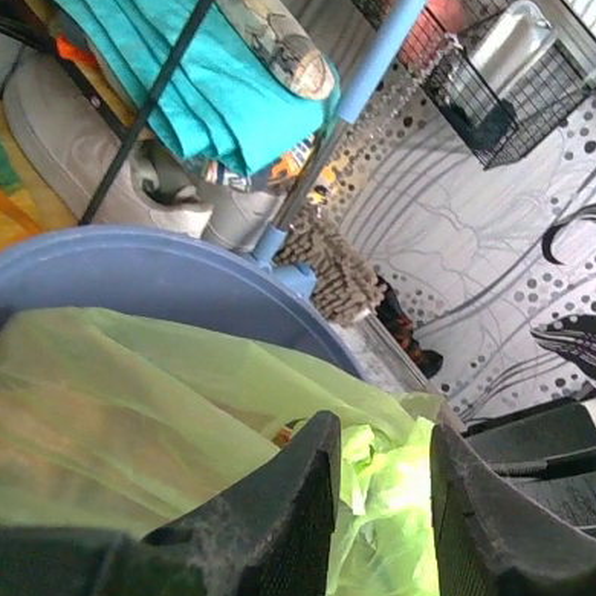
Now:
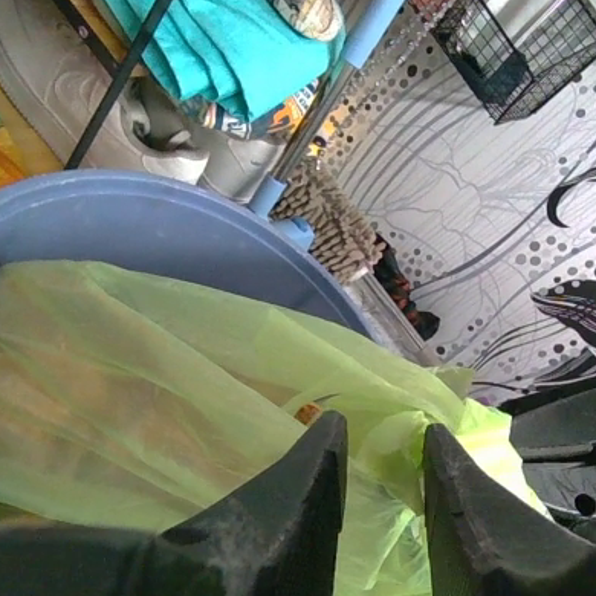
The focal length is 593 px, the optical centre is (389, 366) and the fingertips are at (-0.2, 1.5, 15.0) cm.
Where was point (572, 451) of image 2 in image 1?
[526, 467]
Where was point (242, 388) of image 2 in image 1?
[223, 416]
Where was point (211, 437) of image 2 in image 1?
[193, 459]
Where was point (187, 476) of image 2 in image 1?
[171, 494]
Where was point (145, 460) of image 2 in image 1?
[135, 482]
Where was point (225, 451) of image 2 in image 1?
[205, 471]
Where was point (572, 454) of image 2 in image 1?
[527, 470]
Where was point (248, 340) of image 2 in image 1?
[232, 373]
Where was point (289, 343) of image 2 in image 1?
[267, 374]
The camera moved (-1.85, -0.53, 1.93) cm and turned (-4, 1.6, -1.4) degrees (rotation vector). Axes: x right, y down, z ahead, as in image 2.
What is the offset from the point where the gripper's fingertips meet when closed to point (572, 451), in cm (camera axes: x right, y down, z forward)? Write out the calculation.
Same point in image 1: (526, 467)
Lens distortion: small
Without the rotation = (526, 467) rotated by (4, -1.6, 1.4) degrees = (505, 427)
Shift in x = 505 - 572 = -67 px
Pixels from centre = 505 - 389 = 116 px
Depth = (focal length * move right - pixels from centre * move ahead) / shift = (593 * (-1.85) - 116 * 1.93) / (-67) = (-1097.05 - 223.88) / (-67) = -1320.93 / (-67) = 19.7 cm
Right of the camera = (x - centre x) * depth / focal length = (572 - 389) * 19.7 / 593 = 6.1 cm
Down from the camera = (y - centre y) * depth / focal length = (451 - 366) * 19.7 / 593 = 2.8 cm
From the fingertips = (right, down, depth) - fingertips = (6.1, 2.8, 19.7) - (-0.2, 1.5, 15.0) = (6.3, 1.3, 4.7) cm
Between the fingers? no
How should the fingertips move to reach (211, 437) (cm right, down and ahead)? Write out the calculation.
Same point in image 1: (193, 459)
Lens distortion: small
Without the rotation = (193, 459) rotated by (4, -1.6, 1.4) degrees = (174, 413)
Shift in x = 174 - 211 = -37 px
Pixels from centre = 174 - 389 = -215 px
Depth = (focal length * move right - pixels from centre * move ahead) / shift = (593 * (-1.85) - (-215) * 1.93) / (-37) = (-1097.05 - (-414.95)) / (-37) = -682.1 / (-37) = 18.4 cm
Right of the camera = (x - centre x) * depth / focal length = (211 - 389) * 18.4 / 593 = -5.5 cm
Down from the camera = (y - centre y) * depth / focal length = (437 - 366) * 18.4 / 593 = 2.2 cm
From the fingertips = (right, down, depth) - fingertips = (-5.5, 2.2, 18.4) - (-0.2, 1.5, 15.0) = (-5.3, 0.7, 3.4) cm
Between the fingers? no
